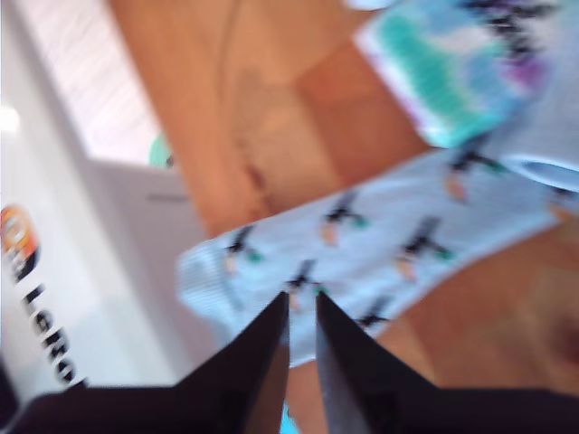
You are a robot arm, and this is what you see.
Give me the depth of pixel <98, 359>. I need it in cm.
26.0
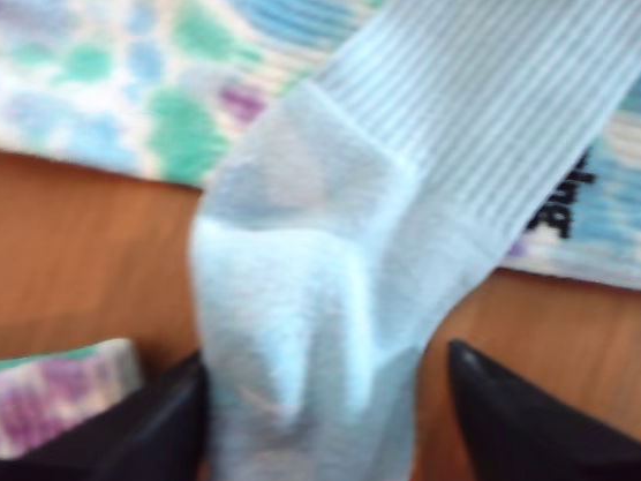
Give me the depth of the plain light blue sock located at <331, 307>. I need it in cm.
11.1
